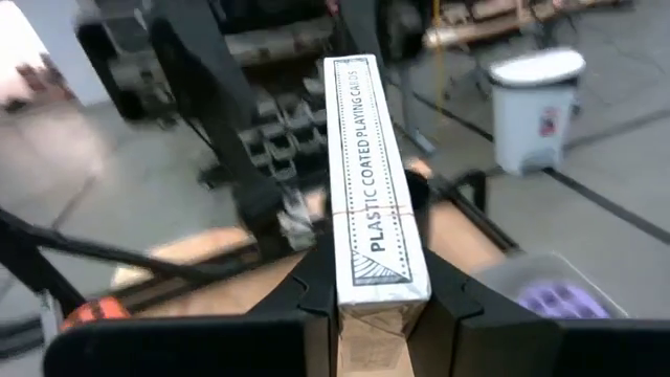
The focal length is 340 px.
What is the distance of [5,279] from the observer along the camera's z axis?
2.271m

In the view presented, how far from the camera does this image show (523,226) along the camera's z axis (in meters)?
1.708

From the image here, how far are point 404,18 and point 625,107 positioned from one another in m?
3.070

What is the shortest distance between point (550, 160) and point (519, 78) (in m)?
0.592

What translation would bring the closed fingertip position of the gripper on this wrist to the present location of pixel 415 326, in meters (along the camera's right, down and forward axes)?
(0.008, 0.013, -0.030)

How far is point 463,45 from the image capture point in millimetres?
2934

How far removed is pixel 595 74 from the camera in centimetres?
295.7

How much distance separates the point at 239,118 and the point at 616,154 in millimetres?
2557

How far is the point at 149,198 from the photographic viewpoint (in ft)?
9.361

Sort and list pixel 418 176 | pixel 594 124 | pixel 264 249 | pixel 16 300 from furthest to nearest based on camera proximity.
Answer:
pixel 594 124
pixel 16 300
pixel 264 249
pixel 418 176

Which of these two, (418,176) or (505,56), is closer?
(418,176)

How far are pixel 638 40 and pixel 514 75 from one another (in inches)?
108.84

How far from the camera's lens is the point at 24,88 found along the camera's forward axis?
435.1cm

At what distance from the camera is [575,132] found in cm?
230.3

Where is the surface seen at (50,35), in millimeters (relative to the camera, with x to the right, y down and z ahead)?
(-3463, -1885, 4051)

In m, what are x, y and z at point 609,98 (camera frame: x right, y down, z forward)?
(2.106, -0.707, 2.574)

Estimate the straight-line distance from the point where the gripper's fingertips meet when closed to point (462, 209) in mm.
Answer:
585

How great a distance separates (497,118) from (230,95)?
2.138m

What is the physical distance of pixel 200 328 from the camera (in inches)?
1.36

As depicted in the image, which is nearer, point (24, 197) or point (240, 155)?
point (240, 155)

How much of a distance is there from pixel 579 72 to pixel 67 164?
4.989 metres

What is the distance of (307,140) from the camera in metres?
2.287

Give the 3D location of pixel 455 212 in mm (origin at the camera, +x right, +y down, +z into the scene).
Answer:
(231, 41, 654)

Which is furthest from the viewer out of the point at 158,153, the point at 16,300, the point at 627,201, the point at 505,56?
the point at 158,153

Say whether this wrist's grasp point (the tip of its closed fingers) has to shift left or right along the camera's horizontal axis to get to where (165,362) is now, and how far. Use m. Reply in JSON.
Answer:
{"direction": "left", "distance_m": 0.029}

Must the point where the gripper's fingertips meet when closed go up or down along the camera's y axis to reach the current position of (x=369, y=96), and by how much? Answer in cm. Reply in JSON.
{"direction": "up", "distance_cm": 4.8}
